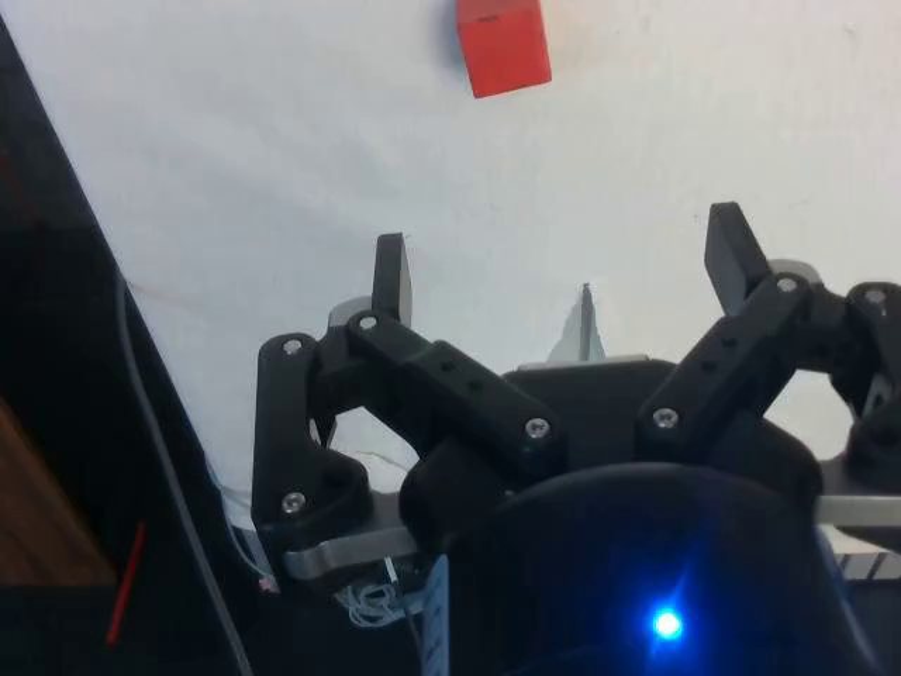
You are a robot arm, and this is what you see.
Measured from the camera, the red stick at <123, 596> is 1.123 metres away.
